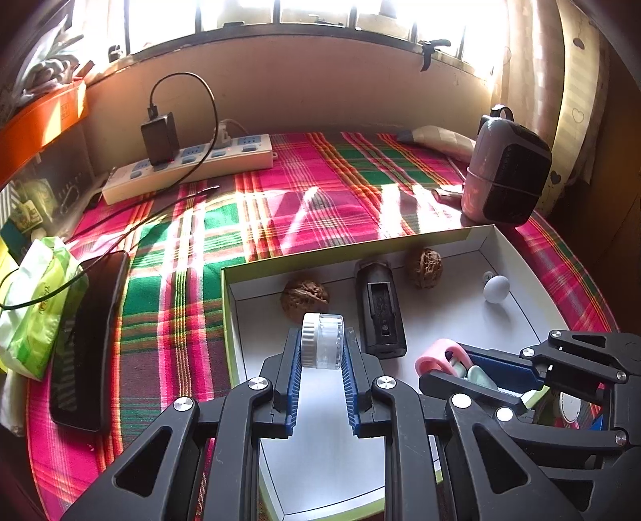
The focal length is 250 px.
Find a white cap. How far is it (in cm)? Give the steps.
Position in the image: (323, 332)
Edges: (301, 339), (343, 342)
Size in pixels = sqrt((343 - 301)^2 + (342 - 339)^2) = 42 px
Actual size: about 1.9 cm
Distance from the camera = focal length * actual size / size in pixels = 250 * 1.9 / 42 = 11.3 cm
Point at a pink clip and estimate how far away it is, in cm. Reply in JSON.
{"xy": [435, 359], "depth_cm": 10.3}
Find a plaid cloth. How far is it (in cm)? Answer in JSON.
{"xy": [341, 188], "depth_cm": 27.2}
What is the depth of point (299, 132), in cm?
38.8
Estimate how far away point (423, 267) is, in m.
0.17
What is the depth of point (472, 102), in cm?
42.4
